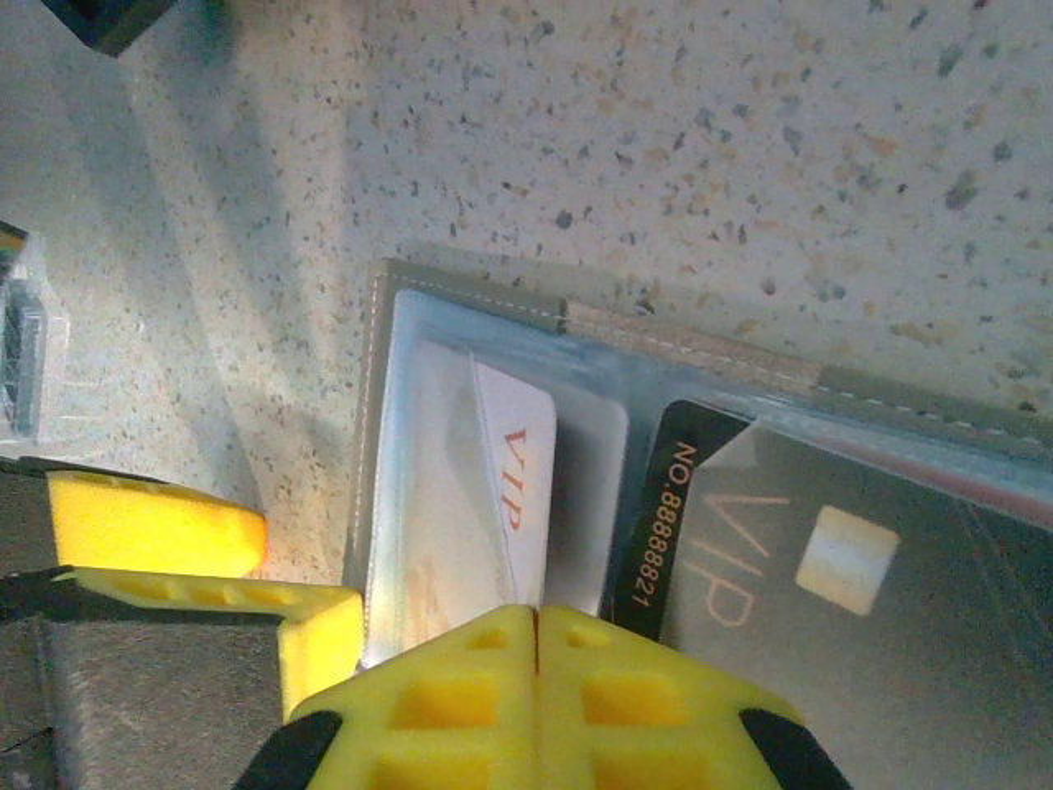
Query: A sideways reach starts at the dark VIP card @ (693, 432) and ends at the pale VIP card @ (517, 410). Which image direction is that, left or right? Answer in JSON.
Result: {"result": "left"}
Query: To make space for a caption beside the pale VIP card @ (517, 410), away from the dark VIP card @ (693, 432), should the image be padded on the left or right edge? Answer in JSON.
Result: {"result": "left"}
